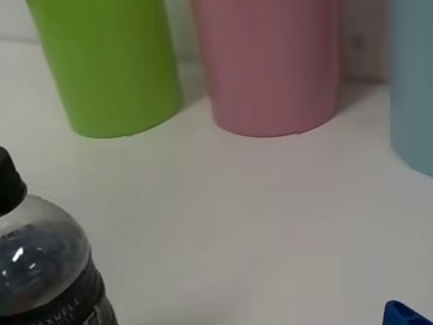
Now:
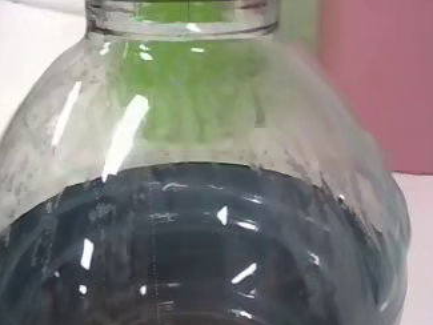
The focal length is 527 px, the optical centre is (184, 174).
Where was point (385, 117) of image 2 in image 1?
[249, 101]
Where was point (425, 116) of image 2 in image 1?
[273, 96]
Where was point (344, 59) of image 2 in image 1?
[216, 65]
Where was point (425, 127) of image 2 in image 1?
[275, 103]
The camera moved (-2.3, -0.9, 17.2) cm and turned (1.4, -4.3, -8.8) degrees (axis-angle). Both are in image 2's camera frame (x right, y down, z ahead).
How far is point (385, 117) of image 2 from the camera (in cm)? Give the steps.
Match in image 1: (249, 101)
Lens distortion: small
Without the rotation = (249, 101) rotated by (-1.4, 4.3, 8.8) degrees = (299, 127)
Shift in x = 299 - 385 = -86 px
Pixels from centre = 299 - 184 = 115 px
Depth = (focal length * move right - pixels from centre * move ahead) / shift = (527 * (-2.3) - 115 * 17.2) / (-86) = (-1212.1 - 1978) / (-86) = -3190.1 / (-86) = 37.1 cm
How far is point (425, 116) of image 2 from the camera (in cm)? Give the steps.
Match in image 1: (273, 96)
Lens distortion: small
Without the rotation = (273, 96) rotated by (-1.4, 4.3, 8.8) degrees = (324, 126)
Shift in x = 324 - 425 = -101 px
Pixels from centre = 324 - 184 = 140 px
Depth = (focal length * move right - pixels from centre * move ahead) / shift = (527 * (-2.3) - 140 * 17.2) / (-101) = (-1212.1 - 2408) / (-101) = -3620.1 / (-101) = 35.8 cm
